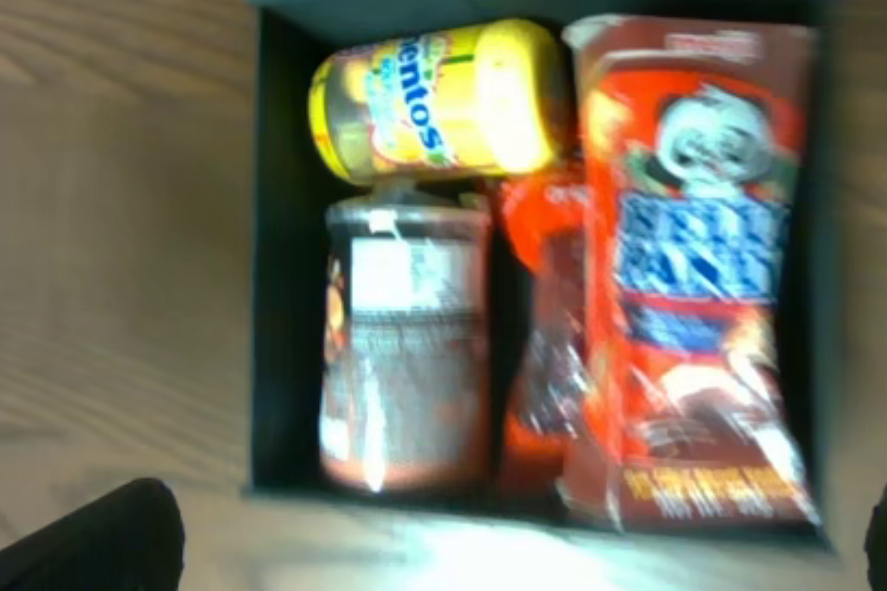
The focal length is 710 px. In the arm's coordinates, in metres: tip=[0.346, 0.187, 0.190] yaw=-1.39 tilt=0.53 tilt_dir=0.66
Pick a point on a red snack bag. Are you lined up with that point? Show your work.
Red snack bag: pixel (685, 453)
Going straight down, the gripper lands at: (624, 415)
Error right in the picture ≈ 0.018 m
Error up in the picture ≈ -0.009 m
Picture right, in the arm's axes = (cos(yaw), sin(yaw)) = (cos(-1.39), sin(-1.39)) = (0.180, -0.984)
Picture up, in the arm's axes = (-sin(yaw), cos(yaw)) = (0.984, 0.180)
Move = error right * picture right + error up * picture up = 0.018 * (0.180, -0.984) + (-0.009) * (0.984, 0.180) = (-0.006, -0.019) m
Target = tip + move = (0.346, 0.187) + (-0.006, -0.019) = (0.340, 0.168) m
Length of the move = sqrt((-0.006)^2 + (-0.019)^2) = 0.01992 m
Lined up (within 0.02 m)? 0.01992 < 0.02, so yes
